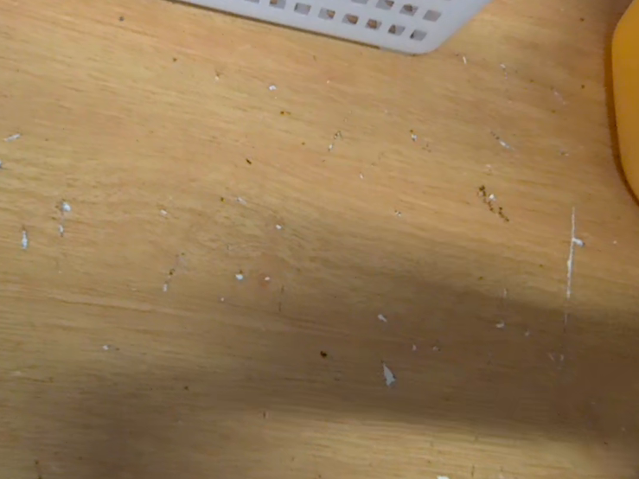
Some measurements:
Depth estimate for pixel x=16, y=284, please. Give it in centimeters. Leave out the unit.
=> 19.0
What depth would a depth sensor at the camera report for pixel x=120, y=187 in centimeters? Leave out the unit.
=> 21.5
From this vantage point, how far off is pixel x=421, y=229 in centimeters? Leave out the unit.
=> 24.2
